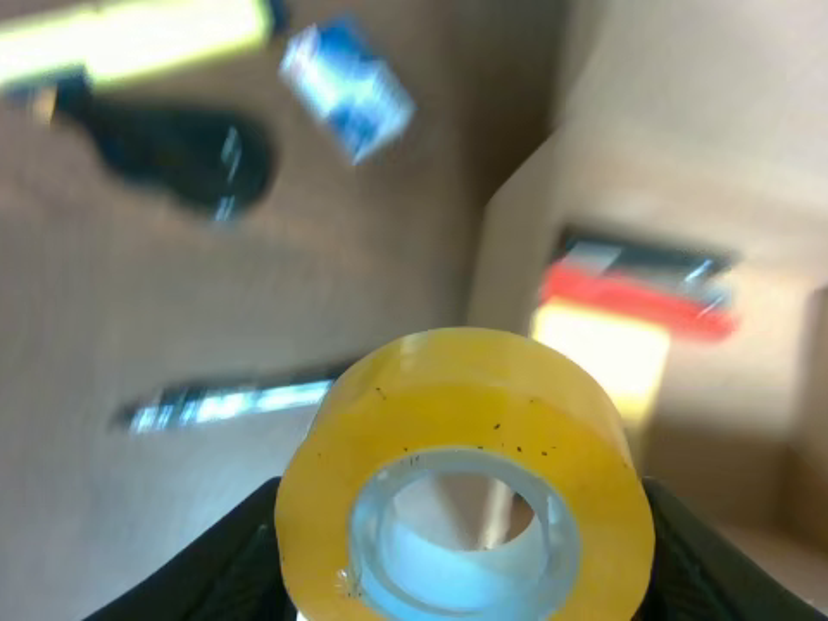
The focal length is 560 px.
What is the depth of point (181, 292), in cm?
24.3
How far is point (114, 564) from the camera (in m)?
0.23
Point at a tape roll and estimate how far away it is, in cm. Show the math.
Pixel: (464, 399)
Opposite edges: (285, 474), (635, 474)
Apparent size = 635 - 285 = 350 px
Physical size ≈ 4.8 cm
Distance from the camera = focal length × physical size / apparent size = 560 × 4.8 / 350 = 7.7 cm
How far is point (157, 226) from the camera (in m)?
0.24
